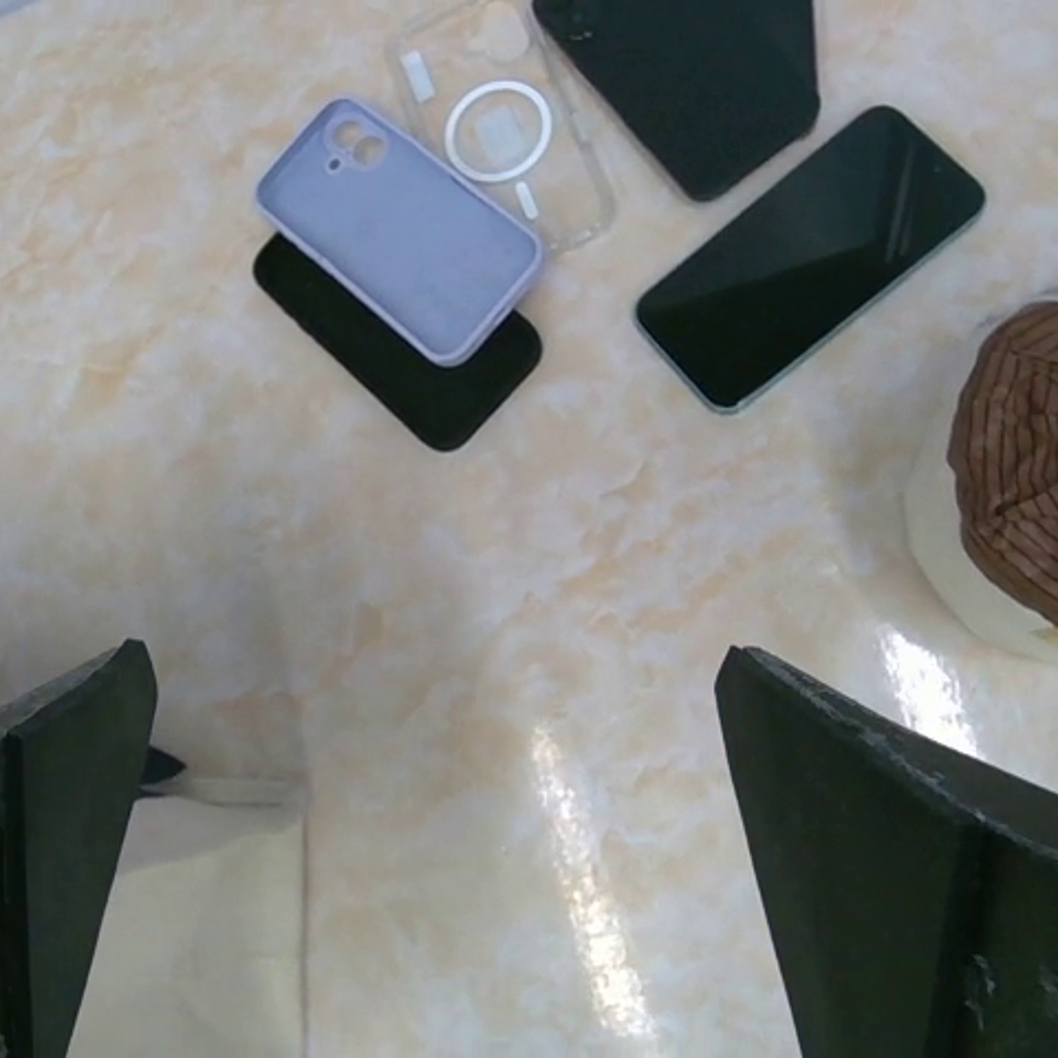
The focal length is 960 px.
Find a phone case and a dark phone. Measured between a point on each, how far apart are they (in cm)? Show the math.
Phone case: at (364, 199), depth ≈ 47.4 cm
Dark phone: at (441, 402), depth ≈ 46.0 cm
Offset in the image plane ≈ 11.0 cm
Depth offset = 47.4 - 46.0 = 1.4 cm
Total distance = √(offset in the image plane² + depth offset²) = √(11.0² + 1.4²) = 11.1 cm
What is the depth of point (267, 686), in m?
0.47
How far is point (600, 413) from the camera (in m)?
0.45
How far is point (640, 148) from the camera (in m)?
0.46
